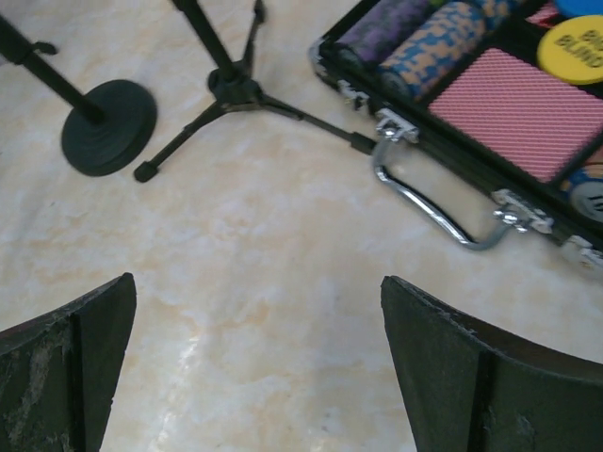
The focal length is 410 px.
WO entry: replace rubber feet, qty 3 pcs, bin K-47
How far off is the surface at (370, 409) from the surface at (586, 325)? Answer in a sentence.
It's about 13.2 cm.
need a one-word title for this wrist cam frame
Stands
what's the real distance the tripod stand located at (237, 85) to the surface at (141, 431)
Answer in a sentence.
That's roughly 27.2 cm.
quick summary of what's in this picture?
Two dark gripper fingers reach over a beige marbled surface, with black stands at the upper left and an open black case of colourful items at the upper right.
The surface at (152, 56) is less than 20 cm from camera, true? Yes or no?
No.
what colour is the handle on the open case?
Silver, shiny metal
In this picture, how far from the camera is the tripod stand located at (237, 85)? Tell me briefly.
Looks like 32.3 cm.
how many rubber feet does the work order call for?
It calls for 3 pcs.
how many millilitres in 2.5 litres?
2500 mL
